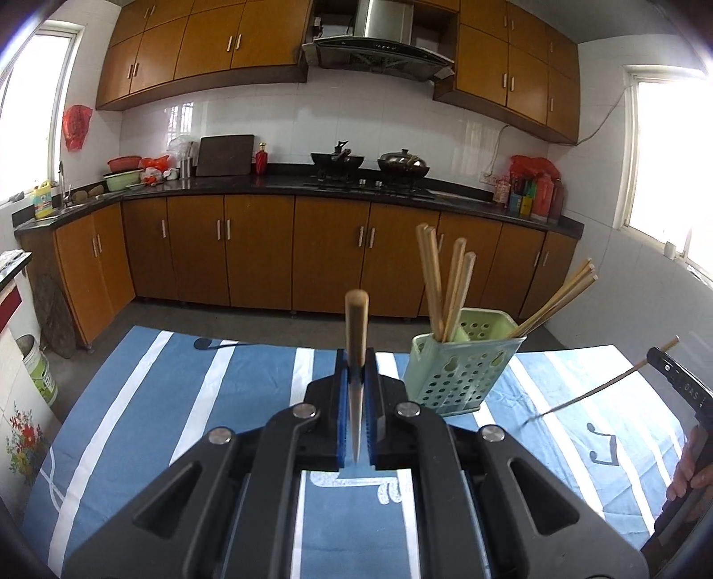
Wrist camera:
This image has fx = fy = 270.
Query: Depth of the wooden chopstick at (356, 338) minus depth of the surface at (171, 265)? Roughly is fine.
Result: approx. -129cm
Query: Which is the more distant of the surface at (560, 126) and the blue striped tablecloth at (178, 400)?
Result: the surface at (560, 126)
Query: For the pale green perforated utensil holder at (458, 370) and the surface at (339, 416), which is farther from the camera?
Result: the pale green perforated utensil holder at (458, 370)
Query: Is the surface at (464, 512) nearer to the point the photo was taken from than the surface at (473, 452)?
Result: yes
